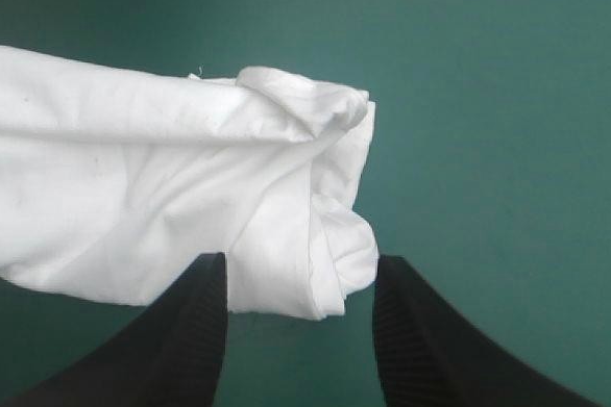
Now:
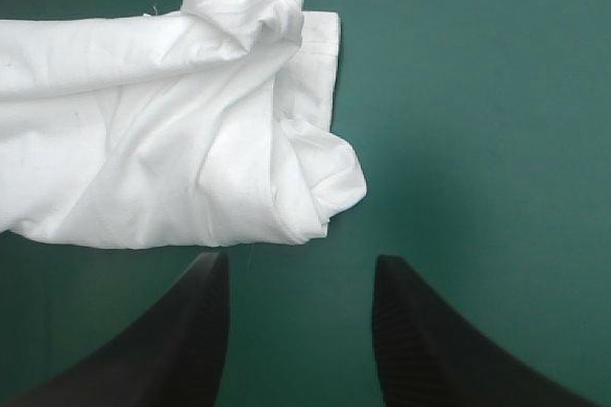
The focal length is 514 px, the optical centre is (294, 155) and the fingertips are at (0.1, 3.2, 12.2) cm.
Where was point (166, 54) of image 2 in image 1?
[224, 124]
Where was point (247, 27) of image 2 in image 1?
[321, 116]
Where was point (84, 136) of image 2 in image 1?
[102, 186]
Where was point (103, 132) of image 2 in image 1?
[125, 185]
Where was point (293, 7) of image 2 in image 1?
[361, 103]
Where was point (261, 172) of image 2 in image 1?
[298, 249]
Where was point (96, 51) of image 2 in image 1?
[142, 106]
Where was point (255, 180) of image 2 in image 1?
[292, 256]
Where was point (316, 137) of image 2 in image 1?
[342, 216]
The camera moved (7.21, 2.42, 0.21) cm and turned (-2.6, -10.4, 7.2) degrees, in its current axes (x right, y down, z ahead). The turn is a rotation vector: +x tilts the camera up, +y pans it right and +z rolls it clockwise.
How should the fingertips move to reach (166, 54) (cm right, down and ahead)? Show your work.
In image 1: (224, 124)
Lens distortion: small
Corrected for the turn = (224, 124) rotated by (2.6, 10.4, -7.2) degrees = (313, 104)
Shift in x = 313 - 166 = 147 px
Pixels from centre = 313 - 294 = 19 px
Depth = (focal length * move right - pixels from centre * move ahead) / shift = (514 * 7.21 - 19 * 0.21) / 147 = (3705.94 - 3.99) / 147 = 3701.95 / 147 = 25.2 cm
Right of the camera = (x - centre x) * depth / focal length = (166 - 294) * 25.2 / 514 = -6.3 cm
Down from the camera = (y - centre y) * depth / focal length = (54 - 155) * 25.2 / 514 = -5.0 cm
Offset = (right, down, depth) - fingertips = (-6.3, -5.0, 25.2) - (0.1, 3.2, 12.2) = (-6.4, -8.2, 13.0) cm
Between the fingers? no
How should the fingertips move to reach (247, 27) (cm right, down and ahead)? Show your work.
In image 1: (321, 116)
Lens distortion: small
Corrected for the turn = (321, 116) rotated by (2.6, 10.4, -7.2) degrees = (410, 82)
Shift in x = 410 - 247 = 163 px
Pixels from centre = 410 - 294 = 116 px
Depth = (focal length * move right - pixels from centre * move ahead) / shift = (514 * 7.21 - 116 * 0.21) / 163 = (3705.94 - 24.36) / 163 = 3681.58 / 163 = 22.6 cm
Right of the camera = (x - centre x) * depth / focal length = (247 - 294) * 22.6 / 514 = -2.1 cm
Down from the camera = (y - centre y) * depth / focal length = (27 - 155) * 22.6 / 514 = -5.6 cm
Offset = (right, down, depth) - fingertips = (-2.1, -5.6, 22.6) - (0.1, 3.2, 12.2) = (-2.2, -8.8, 10.4) cm
Between the fingers? no
